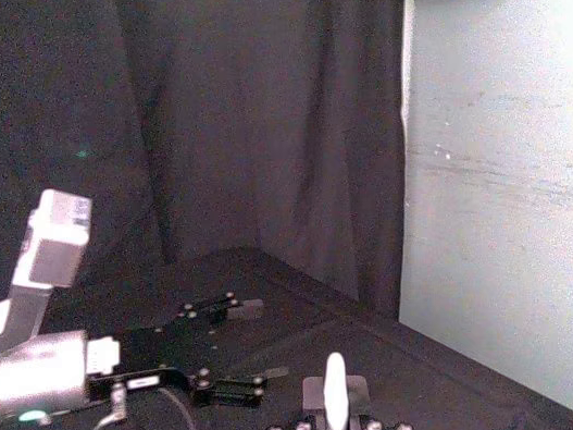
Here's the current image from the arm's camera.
Point (405, 421) is at a depth of 41.6 centimeters.
Depth comparison of point (121, 89) and point (244, 144): the farther is point (244, 144).
From the camera's viewpoint, the closer of point (295, 265) and point (194, 184) is point (194, 184).
